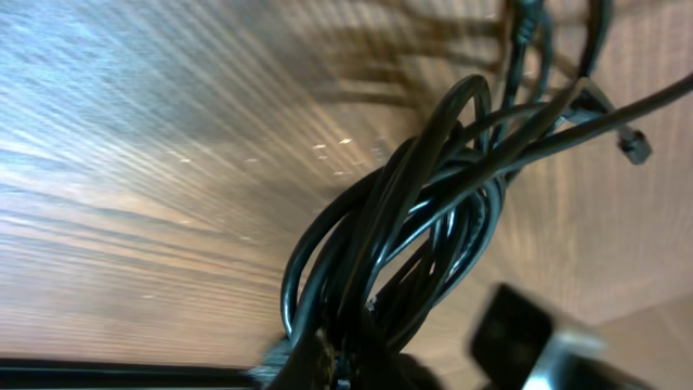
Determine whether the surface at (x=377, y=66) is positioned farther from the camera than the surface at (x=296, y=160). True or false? false
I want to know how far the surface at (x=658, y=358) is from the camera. 73.3 centimeters or so.
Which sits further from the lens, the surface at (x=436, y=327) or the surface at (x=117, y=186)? It's the surface at (x=436, y=327).
